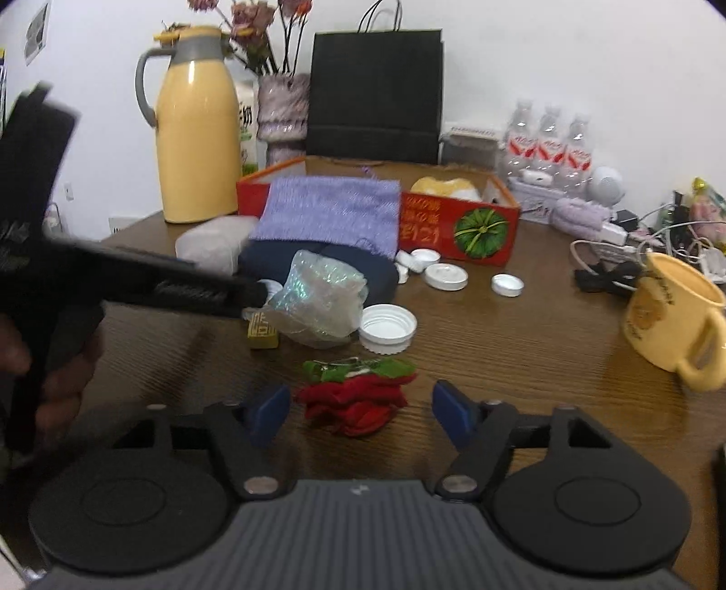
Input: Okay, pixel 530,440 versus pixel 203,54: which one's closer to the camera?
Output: pixel 530,440
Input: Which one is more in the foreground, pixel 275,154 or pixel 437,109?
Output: pixel 437,109
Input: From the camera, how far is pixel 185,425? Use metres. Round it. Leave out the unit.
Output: 0.08
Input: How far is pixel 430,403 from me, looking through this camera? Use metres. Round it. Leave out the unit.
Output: 0.19
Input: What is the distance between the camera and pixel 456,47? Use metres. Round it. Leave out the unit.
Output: 0.51
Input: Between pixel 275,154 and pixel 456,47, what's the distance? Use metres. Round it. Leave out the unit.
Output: 0.44
